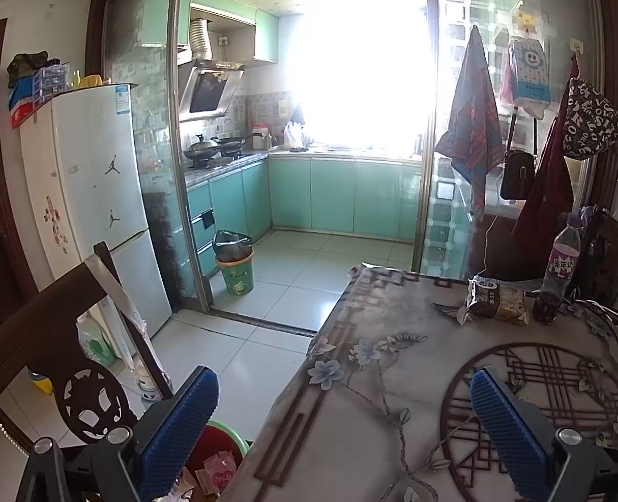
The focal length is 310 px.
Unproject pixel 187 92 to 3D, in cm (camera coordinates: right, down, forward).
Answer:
(-98.7, -126.8, 212.6)

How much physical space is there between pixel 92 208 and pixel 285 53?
102.07 inches

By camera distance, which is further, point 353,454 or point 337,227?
point 337,227

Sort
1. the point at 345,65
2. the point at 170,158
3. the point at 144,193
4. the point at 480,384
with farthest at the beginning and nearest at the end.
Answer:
the point at 345,65 > the point at 144,193 > the point at 170,158 > the point at 480,384

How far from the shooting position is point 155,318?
5.690ft

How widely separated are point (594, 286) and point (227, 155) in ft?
8.809

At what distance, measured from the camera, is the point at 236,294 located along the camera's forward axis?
208.9cm

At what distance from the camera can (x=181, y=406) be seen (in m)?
0.085

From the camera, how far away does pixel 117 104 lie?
124.0 centimetres

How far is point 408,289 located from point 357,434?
402 mm

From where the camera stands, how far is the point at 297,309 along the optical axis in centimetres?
189.2

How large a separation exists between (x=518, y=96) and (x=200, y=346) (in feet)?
6.143

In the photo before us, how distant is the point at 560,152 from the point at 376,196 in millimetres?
1896

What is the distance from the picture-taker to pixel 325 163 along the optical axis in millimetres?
2686

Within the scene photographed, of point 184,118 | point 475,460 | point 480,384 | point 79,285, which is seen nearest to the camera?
point 480,384

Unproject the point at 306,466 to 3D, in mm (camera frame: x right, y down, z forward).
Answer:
(-11, 274, 333)

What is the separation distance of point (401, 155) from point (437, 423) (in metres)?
2.537

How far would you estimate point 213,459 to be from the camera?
48.0cm

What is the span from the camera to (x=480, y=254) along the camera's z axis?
3.740 feet

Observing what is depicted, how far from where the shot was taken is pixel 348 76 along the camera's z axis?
273.2cm

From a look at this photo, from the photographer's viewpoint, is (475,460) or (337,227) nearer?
(475,460)

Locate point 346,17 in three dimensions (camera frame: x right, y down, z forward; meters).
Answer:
(0.284, -2.353, 2.465)

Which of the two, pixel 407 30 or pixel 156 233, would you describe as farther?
pixel 407 30
